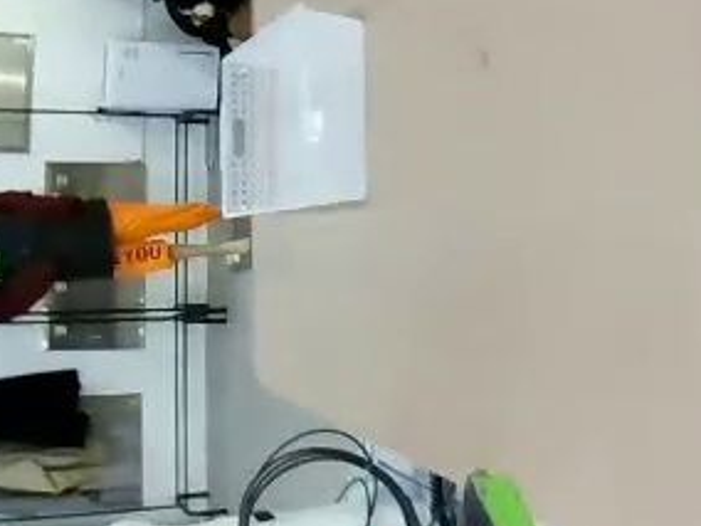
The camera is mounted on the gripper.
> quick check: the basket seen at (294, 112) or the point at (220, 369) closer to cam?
The basket seen at (294, 112)
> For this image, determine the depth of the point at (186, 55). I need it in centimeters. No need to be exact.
Roughly 415 centimeters
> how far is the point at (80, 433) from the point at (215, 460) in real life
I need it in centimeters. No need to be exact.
Roughly 70 centimeters
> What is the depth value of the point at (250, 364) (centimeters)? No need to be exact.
Roughly 391 centimeters
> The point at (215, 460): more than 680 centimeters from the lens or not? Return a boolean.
False
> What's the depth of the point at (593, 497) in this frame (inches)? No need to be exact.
Roughly 24 inches
